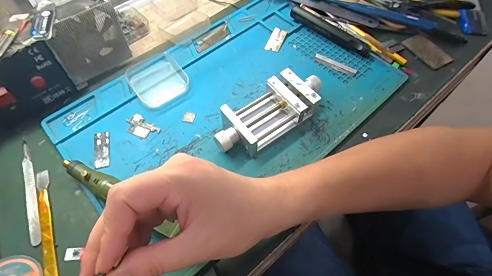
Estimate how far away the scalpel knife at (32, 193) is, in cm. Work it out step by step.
Edges: (24, 140), (36, 246)
Physical size parallel to the image plane ~ 10.7 cm
Apparent size = sqrt((36 - 24)**2 + (246 - 140)**2) = 107 px
Focal length ~ 300 px
Depth = focal length * physical size / apparent size = 300 * 10.7 / 107 = 30.0 cm
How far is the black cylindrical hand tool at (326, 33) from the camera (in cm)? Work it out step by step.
Edges: (291, 9), (369, 54)
Physical size parallel to the image plane ~ 12.4 cm
Apparent size = sqrt((369 - 291)**2 + (54 - 9)**2) = 90 px
Depth = focal length * physical size / apparent size = 300 * 12.4 / 90 = 41.3 cm
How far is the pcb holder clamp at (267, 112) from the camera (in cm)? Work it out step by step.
Edges: (217, 147), (315, 75)
Physical size parallel to the image plane ~ 13.3 cm
Apparent size = sqrt((315 - 217)**2 + (147 - 75)**2) = 122 px
Depth = focal length * physical size / apparent size = 300 * 13.3 / 122 = 32.7 cm
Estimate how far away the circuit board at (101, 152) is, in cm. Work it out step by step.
Edges: (102, 132), (102, 168)
Physical size parallel to the image plane ~ 3.9 cm
Apparent size = 168 - 132 = 36 px
Depth = focal length * physical size / apparent size = 300 * 3.9 / 36 = 32.5 cm
